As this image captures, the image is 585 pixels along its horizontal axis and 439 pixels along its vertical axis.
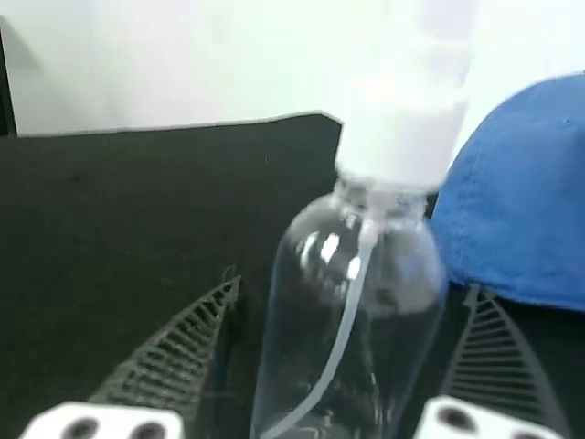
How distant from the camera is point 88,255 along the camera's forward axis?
0.681ft

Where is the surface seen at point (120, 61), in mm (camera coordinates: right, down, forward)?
(-358, -330, 894)

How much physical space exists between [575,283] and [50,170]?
315mm

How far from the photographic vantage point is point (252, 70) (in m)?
0.615

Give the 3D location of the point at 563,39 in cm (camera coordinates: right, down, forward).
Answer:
(22.8, -14.5, 34.2)

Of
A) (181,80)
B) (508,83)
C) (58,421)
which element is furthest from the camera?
(181,80)

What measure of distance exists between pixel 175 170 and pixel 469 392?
0.257 m

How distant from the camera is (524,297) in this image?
21.3 centimetres

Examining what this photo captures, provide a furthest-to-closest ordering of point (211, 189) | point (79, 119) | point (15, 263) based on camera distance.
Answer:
point (79, 119) → point (211, 189) → point (15, 263)

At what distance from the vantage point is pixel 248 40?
0.601 metres

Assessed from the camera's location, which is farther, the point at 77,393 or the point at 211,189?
the point at 211,189

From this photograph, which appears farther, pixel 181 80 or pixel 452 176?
pixel 181 80

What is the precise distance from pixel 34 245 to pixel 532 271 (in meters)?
0.251

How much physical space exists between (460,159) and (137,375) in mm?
202

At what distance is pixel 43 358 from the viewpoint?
0.506ft

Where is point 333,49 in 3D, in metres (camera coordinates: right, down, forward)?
(0.056, -0.200, 0.503)

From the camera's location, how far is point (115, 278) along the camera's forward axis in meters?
0.196

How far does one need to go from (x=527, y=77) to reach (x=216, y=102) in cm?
48.1

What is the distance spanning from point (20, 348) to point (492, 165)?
0.752ft

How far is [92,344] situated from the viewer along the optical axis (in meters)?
0.162

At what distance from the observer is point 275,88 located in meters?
0.592

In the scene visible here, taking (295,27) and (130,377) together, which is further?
(295,27)

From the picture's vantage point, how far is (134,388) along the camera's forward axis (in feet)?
0.276
